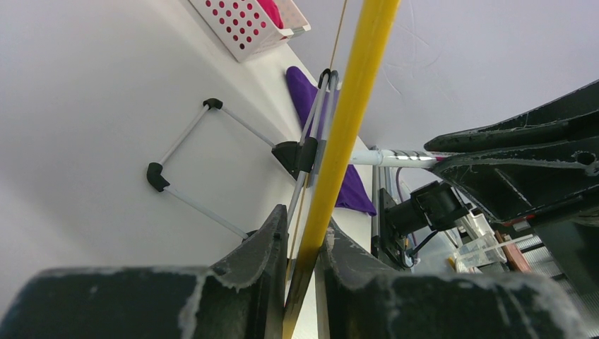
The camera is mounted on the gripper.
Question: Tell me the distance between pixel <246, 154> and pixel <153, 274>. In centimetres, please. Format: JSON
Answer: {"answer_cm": 33.7}

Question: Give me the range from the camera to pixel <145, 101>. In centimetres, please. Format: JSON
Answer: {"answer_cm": 28.1}

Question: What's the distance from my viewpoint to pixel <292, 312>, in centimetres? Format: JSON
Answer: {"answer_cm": 10.2}

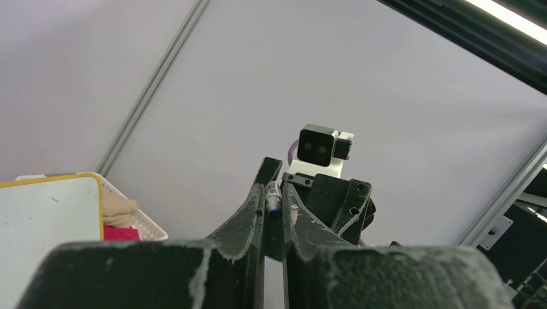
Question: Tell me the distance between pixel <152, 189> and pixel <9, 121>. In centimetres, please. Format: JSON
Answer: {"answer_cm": 40.3}

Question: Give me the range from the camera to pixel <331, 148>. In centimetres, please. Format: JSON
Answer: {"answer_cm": 31.9}

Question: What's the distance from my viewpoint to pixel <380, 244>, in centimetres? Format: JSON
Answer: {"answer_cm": 78.7}

